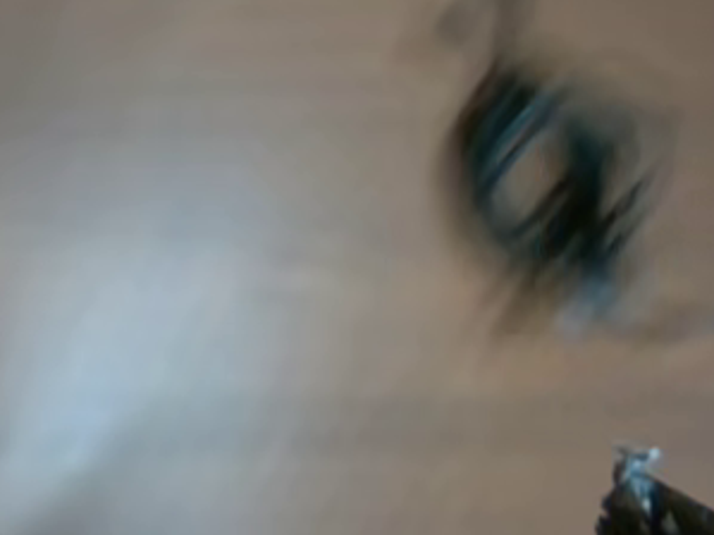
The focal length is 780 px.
nearer item, the spot at pixel [502, 481] vs the spot at pixel [631, 22]: the spot at pixel [502, 481]
measured depth of the spot at pixel [187, 168]: 13 inches
straight-line distance the spot at pixel [158, 111] to the spot at pixel [466, 161]: 6 inches
est. distance the spot at pixel [411, 65] to the spot at pixel [502, 481]: 8 inches
the spot at pixel [187, 168] distance from the spot at pixel [631, 22]: 12 inches
deeper object, the spot at pixel [158, 111] vs the spot at pixel [411, 65]: the spot at pixel [411, 65]
the spot at pixel [466, 161] z-depth: 16 inches
